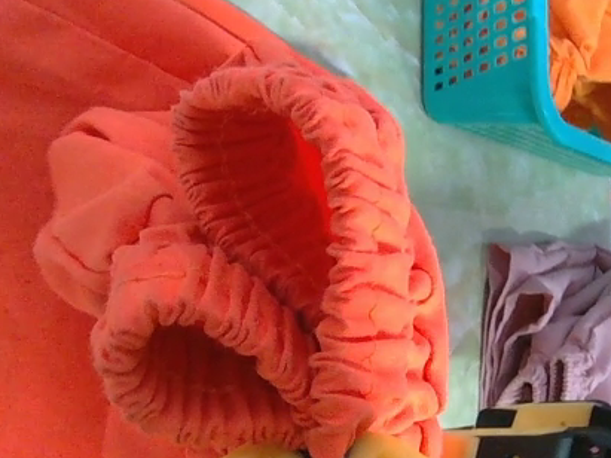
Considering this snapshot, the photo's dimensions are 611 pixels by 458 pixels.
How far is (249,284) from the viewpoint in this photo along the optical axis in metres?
0.090

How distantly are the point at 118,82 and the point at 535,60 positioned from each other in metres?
0.211

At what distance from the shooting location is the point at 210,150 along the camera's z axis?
97 millimetres

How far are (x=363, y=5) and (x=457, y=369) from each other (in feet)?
0.849

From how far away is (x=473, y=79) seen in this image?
1.180 feet

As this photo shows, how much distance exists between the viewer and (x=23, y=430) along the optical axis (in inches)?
8.83

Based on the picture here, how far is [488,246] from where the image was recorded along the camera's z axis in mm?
456

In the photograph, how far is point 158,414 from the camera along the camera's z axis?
3.54 inches

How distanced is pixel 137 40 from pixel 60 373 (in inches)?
5.78

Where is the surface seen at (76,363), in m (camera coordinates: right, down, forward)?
(-0.094, 0.055, 0.238)

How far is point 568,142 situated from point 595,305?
0.710 feet

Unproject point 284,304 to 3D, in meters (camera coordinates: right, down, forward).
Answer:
(-0.003, 0.012, 0.092)

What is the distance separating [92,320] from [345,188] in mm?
193

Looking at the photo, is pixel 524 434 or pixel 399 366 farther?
pixel 524 434

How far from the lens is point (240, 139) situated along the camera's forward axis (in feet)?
0.321

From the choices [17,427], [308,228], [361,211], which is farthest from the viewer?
[17,427]

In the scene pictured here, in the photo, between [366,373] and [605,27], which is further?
[605,27]

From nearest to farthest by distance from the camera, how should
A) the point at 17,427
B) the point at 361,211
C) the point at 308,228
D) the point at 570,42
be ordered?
the point at 361,211 → the point at 308,228 → the point at 17,427 → the point at 570,42

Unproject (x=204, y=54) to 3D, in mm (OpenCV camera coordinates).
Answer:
(-48, -83, 281)

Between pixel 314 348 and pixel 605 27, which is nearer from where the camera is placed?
pixel 314 348

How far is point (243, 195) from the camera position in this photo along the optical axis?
9.9 cm

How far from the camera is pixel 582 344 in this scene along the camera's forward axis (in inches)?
17.16

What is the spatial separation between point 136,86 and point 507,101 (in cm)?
20.7
